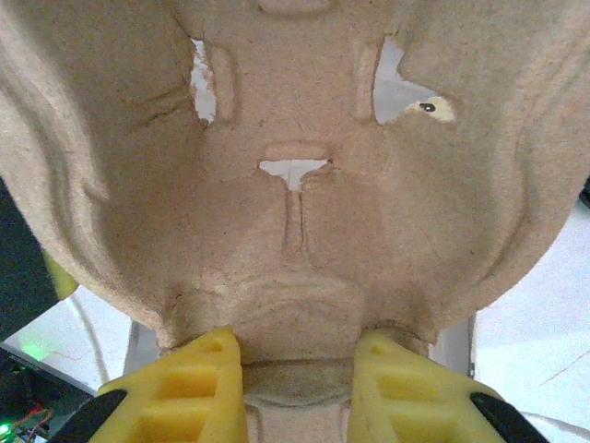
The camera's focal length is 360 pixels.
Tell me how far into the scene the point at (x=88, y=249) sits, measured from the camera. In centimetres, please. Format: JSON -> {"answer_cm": 7.5}
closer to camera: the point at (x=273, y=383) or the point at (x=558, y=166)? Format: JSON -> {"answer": "point at (x=558, y=166)"}
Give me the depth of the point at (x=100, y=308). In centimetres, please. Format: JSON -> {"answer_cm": 43.1}
